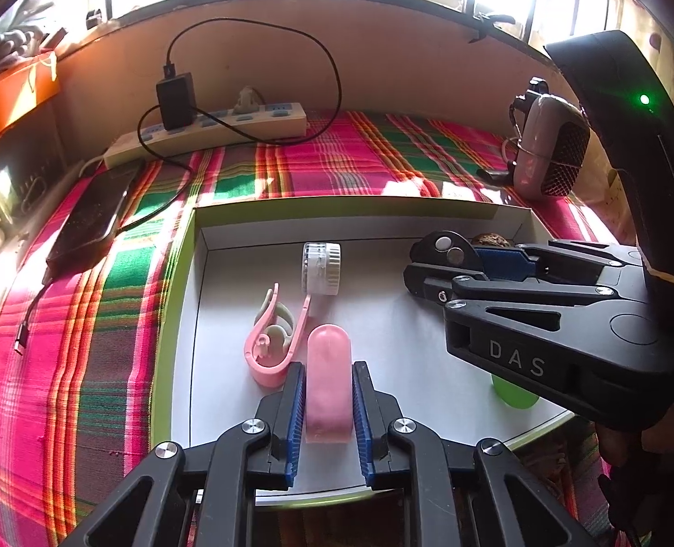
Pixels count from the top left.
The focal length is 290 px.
[request] Judging from the image, how far is the white tray at column 420, row 322 from the pink clip at column 271, row 340?
[reply] 8.0cm
[request] Judging from the image, how far is the spot at column 163, row 305 from the white jar at column 322, row 268?
[reply] 9.4cm
[request] Judging from the image, how far is the spot at column 335, row 519 from the spot at column 313, row 136?
[reply] 33.1cm
[request] Judging from the image, how far is the spot at column 138, row 155 from the spot at column 389, row 450?
[reply] 36.0cm
[request] Judging from the image, how far is the spot at column 373, row 293 from the spot at column 368, row 261?
[reply] 2.4cm
[request] Let me know the depth of the pink clip at column 271, row 340.
[reply] 12.1cm
